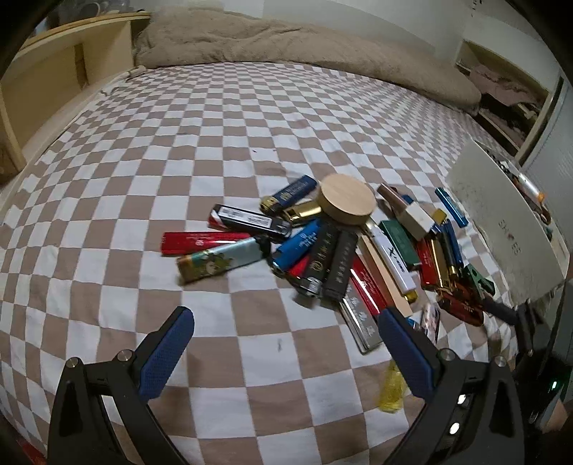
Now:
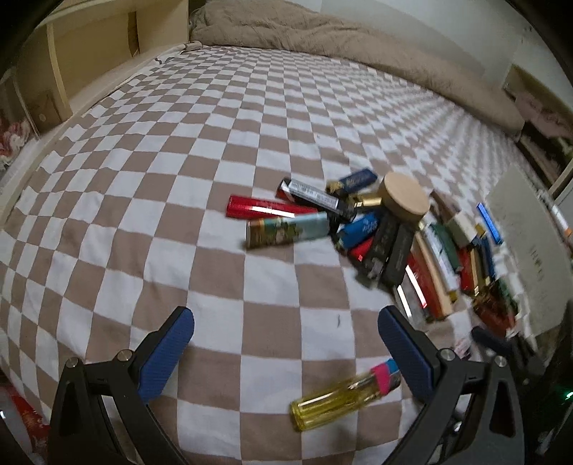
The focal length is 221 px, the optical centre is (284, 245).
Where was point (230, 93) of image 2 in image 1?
[168, 119]
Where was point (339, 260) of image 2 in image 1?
[276, 282]
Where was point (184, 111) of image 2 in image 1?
[124, 147]
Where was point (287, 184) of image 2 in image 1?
[217, 212]
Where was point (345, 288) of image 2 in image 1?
[283, 311]
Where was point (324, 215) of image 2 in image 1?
[252, 239]
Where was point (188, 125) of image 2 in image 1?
[127, 163]
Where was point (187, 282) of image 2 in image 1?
[134, 324]
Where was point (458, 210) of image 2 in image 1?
[412, 200]
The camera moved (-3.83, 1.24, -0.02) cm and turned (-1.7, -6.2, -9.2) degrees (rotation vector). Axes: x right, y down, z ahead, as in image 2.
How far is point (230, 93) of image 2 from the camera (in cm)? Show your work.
Match in image 1: (168, 119)
Lens distortion: too large to triangulate
Estimated depth ≈ 33.7 cm
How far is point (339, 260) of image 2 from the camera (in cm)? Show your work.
Match in image 1: (276, 282)
Lens distortion: small
Corrected for the turn = (276, 282) rotated by (1.7, 6.2, 9.2) degrees = (295, 275)
Shift in x = 295 − 339 = -44 px
Pixels from centre = 295 − 284 = 11 px
Depth = (focal length × move right − pixels from centre × move ahead) ÷ shift = (221 × (-3.83) − 11 × (-0.02)) ÷ (-44) = (-846.43 − (-0.22)) ÷ (-44) = -846.21 ÷ (-44) = 19.2 cm
